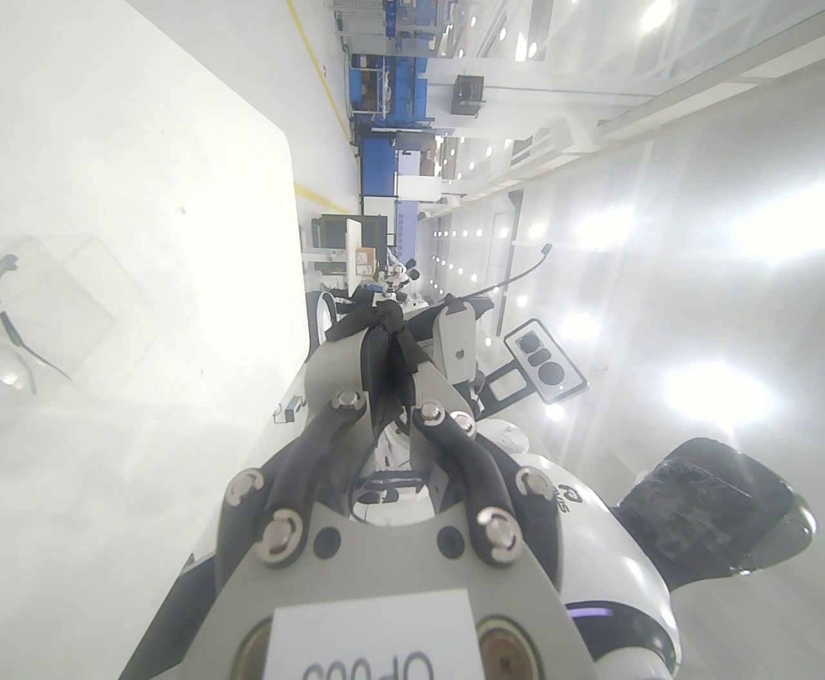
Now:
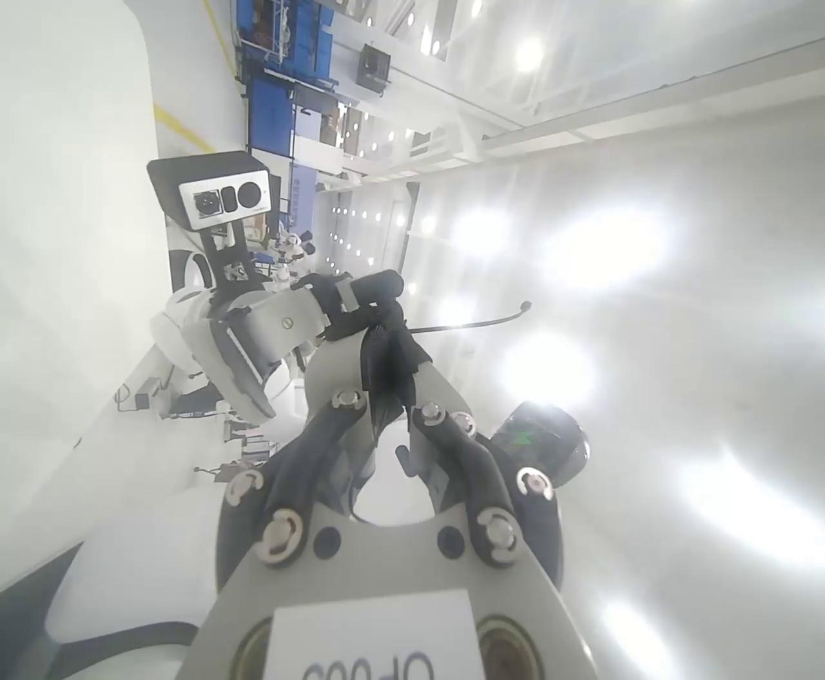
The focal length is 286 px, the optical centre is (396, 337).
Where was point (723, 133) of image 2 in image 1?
out of view
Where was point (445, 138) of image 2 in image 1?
[550, 137]
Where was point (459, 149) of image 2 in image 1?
[569, 143]
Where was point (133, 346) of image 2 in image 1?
[284, 376]
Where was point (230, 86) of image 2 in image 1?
[346, 151]
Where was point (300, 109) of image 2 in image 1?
[402, 152]
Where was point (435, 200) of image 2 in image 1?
[542, 204]
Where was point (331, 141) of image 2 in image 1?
[430, 172]
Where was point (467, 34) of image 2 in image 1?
[569, 23]
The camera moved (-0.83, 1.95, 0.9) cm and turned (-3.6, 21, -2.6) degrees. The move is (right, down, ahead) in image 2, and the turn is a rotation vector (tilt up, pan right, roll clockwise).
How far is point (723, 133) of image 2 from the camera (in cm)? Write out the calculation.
Match in image 1: out of view, so can't triangulate
Depth ≈ 306.5 cm
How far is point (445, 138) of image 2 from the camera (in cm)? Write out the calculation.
Match in image 1: (550, 137)
Lens distortion: small
Corrected for the turn = (550, 137) rotated by (3.6, -21, 2.6) degrees = (445, 140)
Disparity in y = 140 - 138 = 2 px, too small to triangulate
Depth ≈ 528.1 cm
